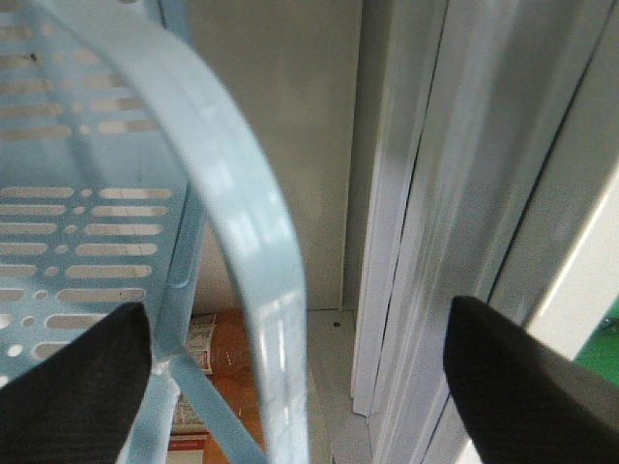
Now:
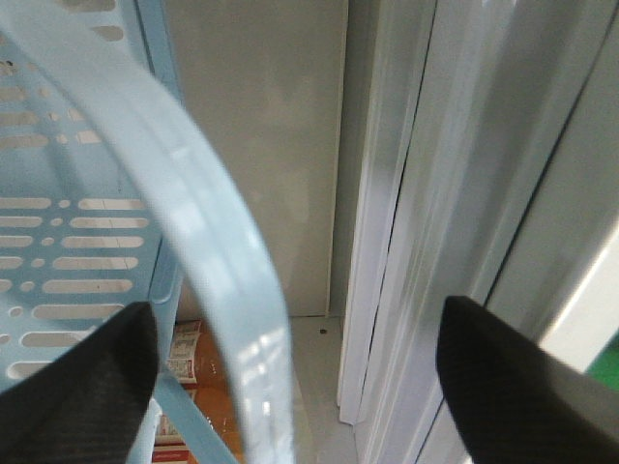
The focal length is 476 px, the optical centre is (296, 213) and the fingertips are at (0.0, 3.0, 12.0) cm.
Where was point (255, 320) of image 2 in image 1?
[276, 276]
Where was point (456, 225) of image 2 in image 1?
[466, 207]
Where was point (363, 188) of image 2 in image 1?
[376, 175]
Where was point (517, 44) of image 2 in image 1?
[526, 25]
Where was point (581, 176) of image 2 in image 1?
[585, 151]
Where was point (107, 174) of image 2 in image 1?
[128, 163]
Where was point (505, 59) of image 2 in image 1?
[515, 39]
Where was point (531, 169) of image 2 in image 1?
[539, 146]
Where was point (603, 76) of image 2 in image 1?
[606, 53]
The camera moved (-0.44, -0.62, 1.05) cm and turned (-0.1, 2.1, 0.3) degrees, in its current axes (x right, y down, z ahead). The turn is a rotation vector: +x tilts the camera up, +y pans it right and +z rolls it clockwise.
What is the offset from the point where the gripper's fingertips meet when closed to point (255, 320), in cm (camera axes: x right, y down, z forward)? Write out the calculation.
Match in image 1: (276, 276)
Lens distortion: small
Without the rotation = (276, 276) rotated by (0.1, -2.1, -0.3) degrees = (259, 275)
Shift in y = 275 − 320 = -45 px
Pixels from centre = 275 − 213 = 62 px
Depth = (focal length × move down − pixels from centre × move ahead) ÷ shift = (476 × (-0.62) − 62 × 1.05) ÷ (-45) = (-295.12 − 65.1) ÷ (-45) = -360.22 ÷ (-45) = 8.0 cm
Right of the camera = (x − centre x) × depth ÷ focal length = (255 − 296) × 8.0 ÷ 476 = -0.7 cm
Down from the camera = (y − centre y) × depth ÷ focal length = (320 − 213) × 8.0 ÷ 476 = 1.8 cm
Offset = (right, down, depth) − fingertips = (-0.7, 1.8, 8.0) − (0.0, 3.0, 12.0) = (-0.7, -1.2, -4.0) cm
If I closed now, would that point be between the fingertips? no
